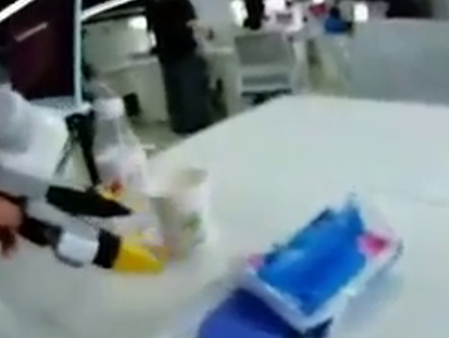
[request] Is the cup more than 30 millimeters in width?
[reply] Yes
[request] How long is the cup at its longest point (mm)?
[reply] ~104 millimeters
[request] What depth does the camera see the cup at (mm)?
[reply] ~421 millimeters
